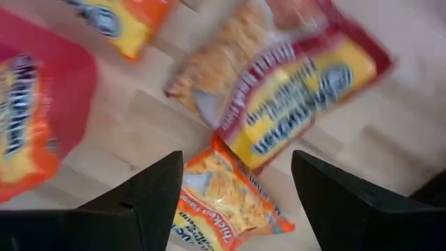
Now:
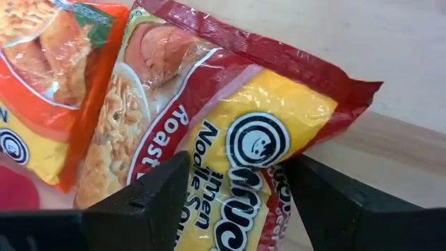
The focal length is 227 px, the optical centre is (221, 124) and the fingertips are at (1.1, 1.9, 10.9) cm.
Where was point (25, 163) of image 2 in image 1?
[114, 37]
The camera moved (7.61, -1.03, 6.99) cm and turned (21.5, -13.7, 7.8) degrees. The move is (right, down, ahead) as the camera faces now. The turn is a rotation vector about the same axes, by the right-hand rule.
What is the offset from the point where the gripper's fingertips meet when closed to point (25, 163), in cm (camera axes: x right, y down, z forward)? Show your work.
In image 1: (114, 37)
Lens distortion: small
Without the rotation = (114, 37) rotated by (-21.5, 13.7, -7.8) degrees = (175, 139)
Disparity in x = 175 − 25 = 150 px
Pixels from centre = 175 − 221 = -46 px
Depth = (focal length × move right − pixels from centre × move ahead) / disparity = (227 × 7.61 − (-46) × 6.99) / 150 = (1727.47 − (-321.54)) / 150 = 2049.01 / 150 = 13.7 cm
Right of the camera ≈ -12.0 cm
Down from the camera ≈ 2.4 cm
Offset = (right, down, depth) − fingertips = (-12.0, 2.4, 13.7) − (1.1, 1.9, 10.9) = (-13.1, 0.5, 2.8) cm
Is that point where the fingertips would close? no
